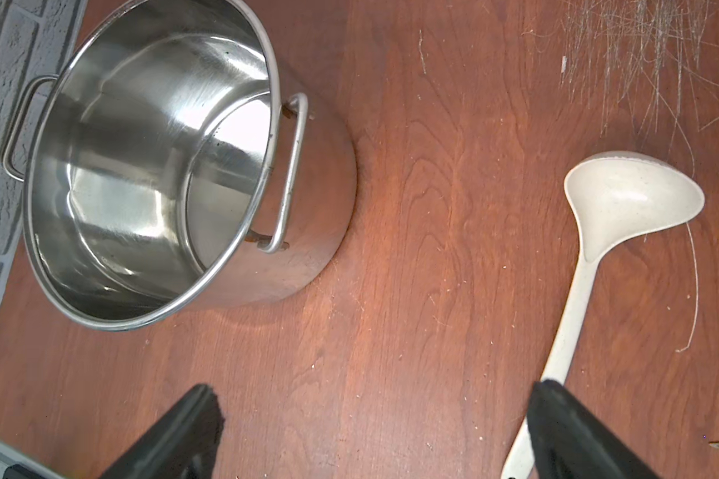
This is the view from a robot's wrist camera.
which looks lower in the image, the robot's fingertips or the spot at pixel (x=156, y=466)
In the image, the spot at pixel (x=156, y=466) appears lower than the robot's fingertips.

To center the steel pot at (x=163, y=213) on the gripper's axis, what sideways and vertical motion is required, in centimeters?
The gripper should go 26.4 cm left and 13.7 cm down.

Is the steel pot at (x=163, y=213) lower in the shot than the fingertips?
No.

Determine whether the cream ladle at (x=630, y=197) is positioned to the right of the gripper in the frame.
Yes

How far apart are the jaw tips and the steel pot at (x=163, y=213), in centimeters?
I estimate 44.7 cm.

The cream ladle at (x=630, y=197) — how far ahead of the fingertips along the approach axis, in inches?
Approx. 7.6 in.

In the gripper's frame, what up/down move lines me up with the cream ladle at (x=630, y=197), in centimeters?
Go 4.3 cm down.

